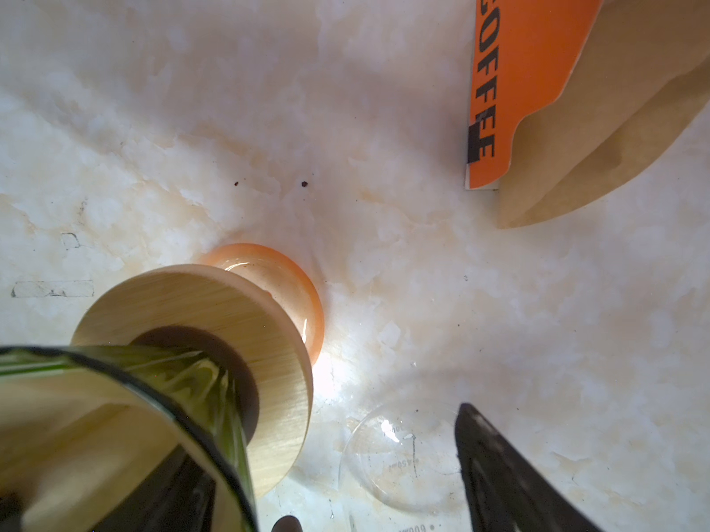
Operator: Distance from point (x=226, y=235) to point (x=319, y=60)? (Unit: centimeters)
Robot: Just about 12.4cm.
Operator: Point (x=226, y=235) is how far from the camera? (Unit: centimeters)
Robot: Around 20.5cm.
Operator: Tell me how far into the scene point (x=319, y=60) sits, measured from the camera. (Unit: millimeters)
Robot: Somewhere near 182mm.
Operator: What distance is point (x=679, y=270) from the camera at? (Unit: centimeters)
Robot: 20.4cm or so.
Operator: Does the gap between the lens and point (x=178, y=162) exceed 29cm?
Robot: nope
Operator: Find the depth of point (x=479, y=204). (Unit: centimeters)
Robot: I'd estimate 19.8cm.
